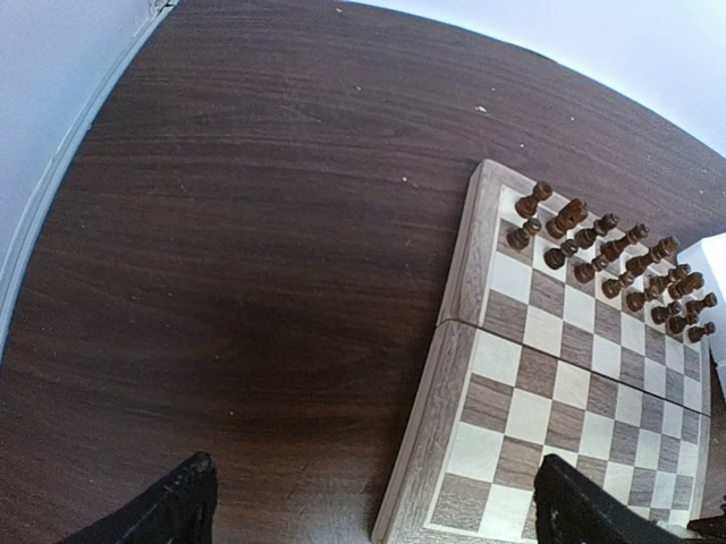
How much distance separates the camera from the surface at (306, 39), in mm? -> roughly 341 mm
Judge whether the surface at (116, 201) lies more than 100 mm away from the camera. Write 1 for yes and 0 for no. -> 1
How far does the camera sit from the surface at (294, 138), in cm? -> roughly 28.3 cm
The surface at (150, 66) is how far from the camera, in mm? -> roughly 286 mm
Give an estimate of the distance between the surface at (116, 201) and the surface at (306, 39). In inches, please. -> roughly 10.0 in
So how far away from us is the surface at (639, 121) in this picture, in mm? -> roughly 452 mm
